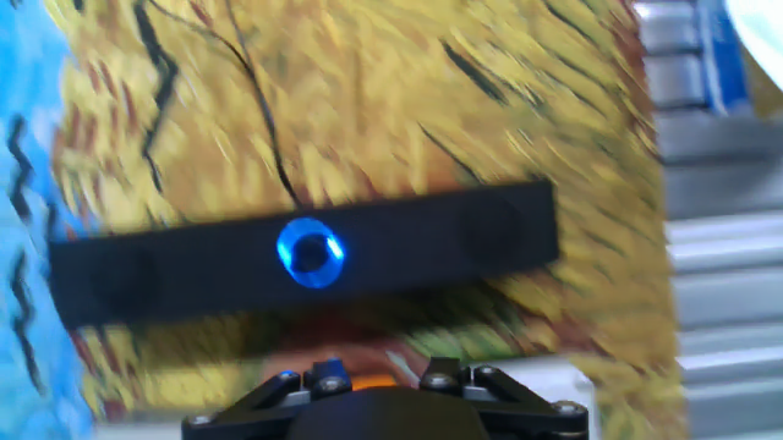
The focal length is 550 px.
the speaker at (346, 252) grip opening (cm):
5.5
